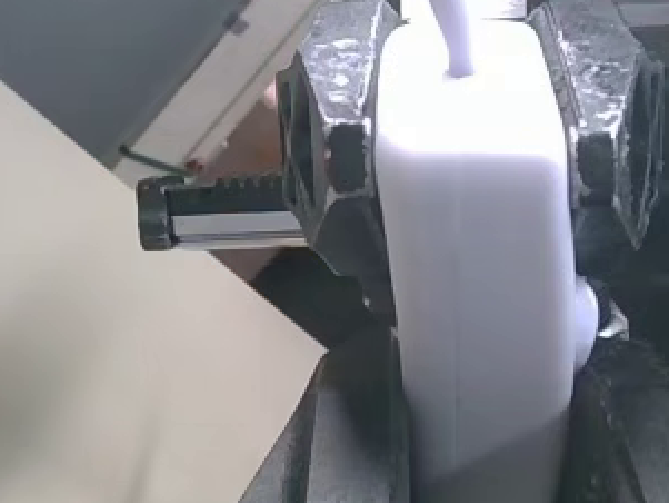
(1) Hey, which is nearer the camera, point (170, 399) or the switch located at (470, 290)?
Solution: The switch located at (470, 290), by the look of it.
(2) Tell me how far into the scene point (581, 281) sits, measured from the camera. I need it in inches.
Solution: I'd estimate 2.9 inches.
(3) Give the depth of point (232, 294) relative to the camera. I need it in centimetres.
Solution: The camera is 59.9 centimetres from point (232, 294).
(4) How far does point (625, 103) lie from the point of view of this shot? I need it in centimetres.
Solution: It's about 7.1 centimetres away.
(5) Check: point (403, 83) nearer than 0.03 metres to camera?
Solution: no
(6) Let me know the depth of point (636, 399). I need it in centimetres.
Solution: Maybe 7.1 centimetres.
